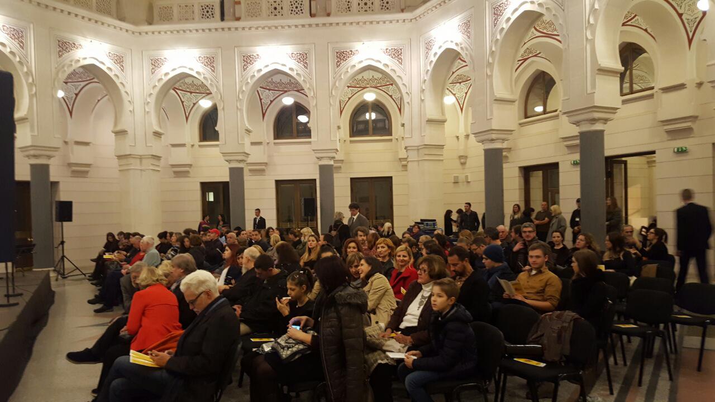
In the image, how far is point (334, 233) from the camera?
33.0 ft

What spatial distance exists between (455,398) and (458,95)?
12186mm

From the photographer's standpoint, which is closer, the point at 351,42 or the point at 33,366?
the point at 33,366

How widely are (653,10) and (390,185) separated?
8784 millimetres

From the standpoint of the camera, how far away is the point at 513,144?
1309 centimetres

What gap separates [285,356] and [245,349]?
88 centimetres

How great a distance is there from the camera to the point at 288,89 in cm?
1573

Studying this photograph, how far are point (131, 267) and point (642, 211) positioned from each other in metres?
10.9

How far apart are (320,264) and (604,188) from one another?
6.46 m

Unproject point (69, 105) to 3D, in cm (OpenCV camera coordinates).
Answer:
(-808, -267, 1389)

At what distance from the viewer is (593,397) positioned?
3877mm

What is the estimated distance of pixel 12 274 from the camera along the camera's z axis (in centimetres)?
602

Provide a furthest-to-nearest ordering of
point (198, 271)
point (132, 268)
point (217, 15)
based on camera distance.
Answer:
point (217, 15)
point (132, 268)
point (198, 271)

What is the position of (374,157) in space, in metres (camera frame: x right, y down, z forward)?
(0.55, -1.42, 15.99)

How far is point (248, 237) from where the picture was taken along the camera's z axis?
9.92 metres

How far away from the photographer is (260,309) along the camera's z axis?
14.5ft

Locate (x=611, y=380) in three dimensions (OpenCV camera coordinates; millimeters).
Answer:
(2170, 1531, 4223)

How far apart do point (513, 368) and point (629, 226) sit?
4843mm

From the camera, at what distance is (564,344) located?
3.40 m

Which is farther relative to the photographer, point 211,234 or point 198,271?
point 211,234

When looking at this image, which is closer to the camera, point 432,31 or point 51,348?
point 51,348

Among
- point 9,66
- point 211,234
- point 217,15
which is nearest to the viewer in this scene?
point 211,234

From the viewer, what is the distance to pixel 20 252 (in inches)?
323
